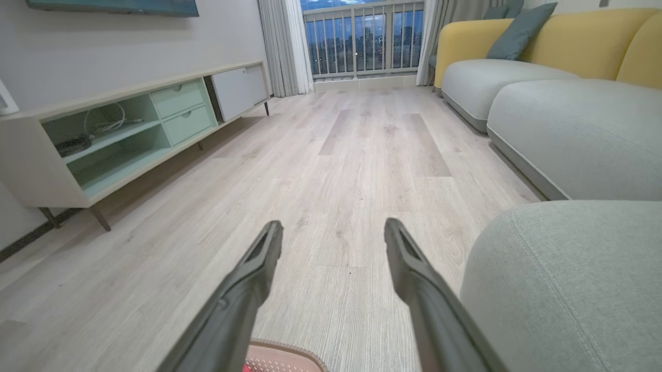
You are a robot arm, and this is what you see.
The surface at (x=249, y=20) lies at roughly 303 cm from the camera.
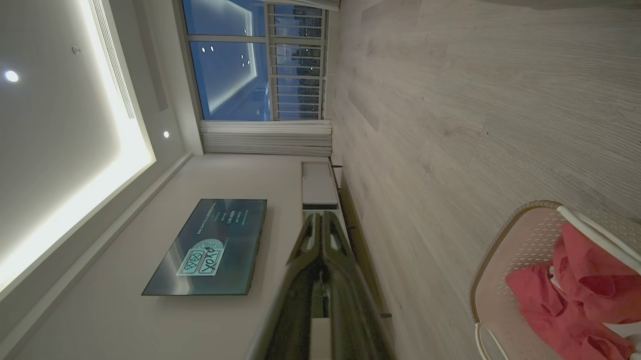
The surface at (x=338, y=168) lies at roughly 344 cm from the camera.
